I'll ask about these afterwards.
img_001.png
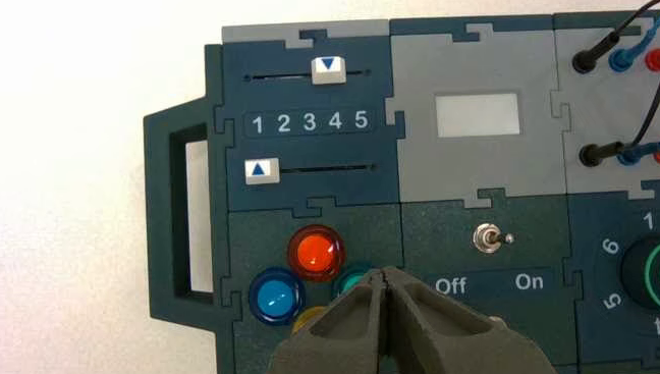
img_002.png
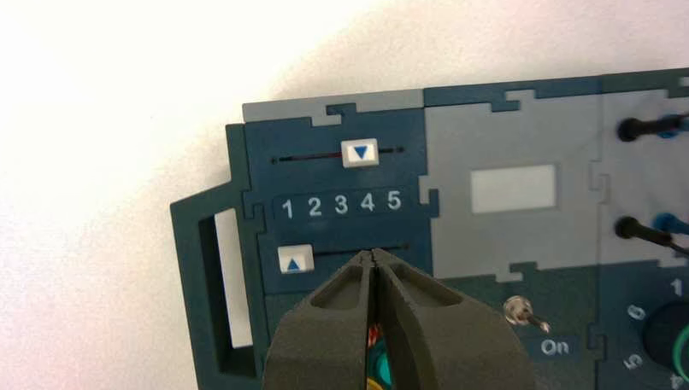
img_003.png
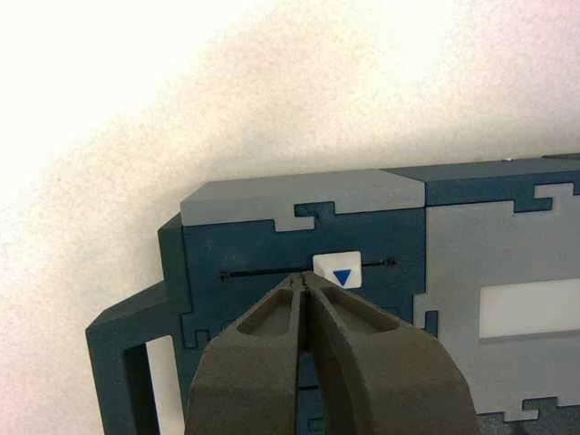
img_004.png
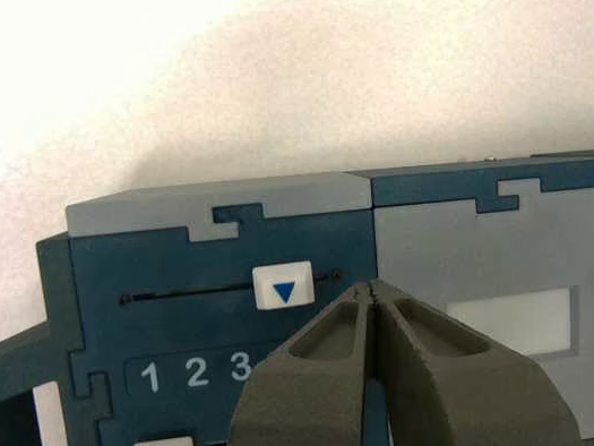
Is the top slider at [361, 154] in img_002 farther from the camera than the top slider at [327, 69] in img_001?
nope

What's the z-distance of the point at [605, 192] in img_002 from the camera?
21.0 centimeters

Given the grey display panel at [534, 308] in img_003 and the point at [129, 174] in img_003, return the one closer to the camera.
the grey display panel at [534, 308] in img_003

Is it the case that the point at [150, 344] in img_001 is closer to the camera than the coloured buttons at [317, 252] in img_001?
nope

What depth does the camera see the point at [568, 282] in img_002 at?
21.6 centimeters

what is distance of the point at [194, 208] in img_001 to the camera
34.3 centimeters

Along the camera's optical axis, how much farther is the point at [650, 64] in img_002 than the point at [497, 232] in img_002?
7.4 centimeters

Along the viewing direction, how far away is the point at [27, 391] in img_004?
16.7 centimeters

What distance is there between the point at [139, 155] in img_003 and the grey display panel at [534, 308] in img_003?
22.0 centimeters

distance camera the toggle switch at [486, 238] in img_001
24.9 centimeters

